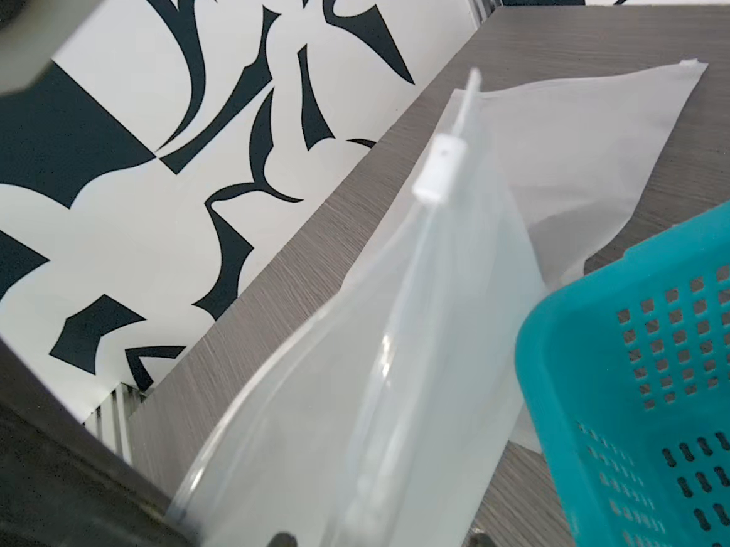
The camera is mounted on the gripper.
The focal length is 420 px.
The camera is separated from the spot at pixel (716, 290) by 17.5 centimetres.
The camera is separated from the spot at pixel (688, 226) by 17.3 centimetres.
The camera is separated from the spot at pixel (176, 253) by 56.8 centimetres.
